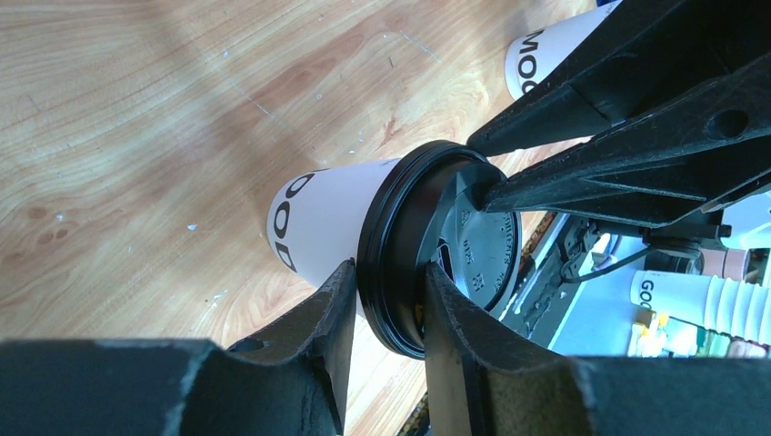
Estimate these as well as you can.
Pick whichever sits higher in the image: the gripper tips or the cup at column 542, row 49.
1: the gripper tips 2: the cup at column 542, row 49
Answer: 2: the cup at column 542, row 49
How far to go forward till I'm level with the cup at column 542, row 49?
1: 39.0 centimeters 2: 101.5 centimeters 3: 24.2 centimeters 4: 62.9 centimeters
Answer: 3: 24.2 centimeters
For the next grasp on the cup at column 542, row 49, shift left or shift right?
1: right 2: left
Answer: 1: right
